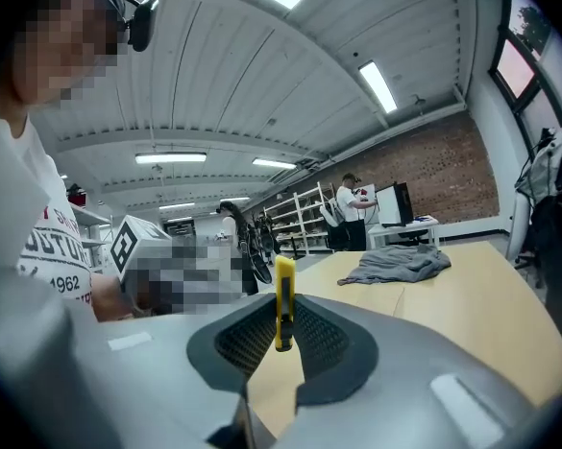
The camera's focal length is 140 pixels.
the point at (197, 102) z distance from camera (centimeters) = 150
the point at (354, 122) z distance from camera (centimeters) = 252
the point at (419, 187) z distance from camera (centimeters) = 238
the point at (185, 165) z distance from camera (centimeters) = 304
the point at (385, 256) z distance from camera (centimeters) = 64
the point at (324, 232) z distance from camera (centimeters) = 438
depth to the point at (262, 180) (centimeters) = 499
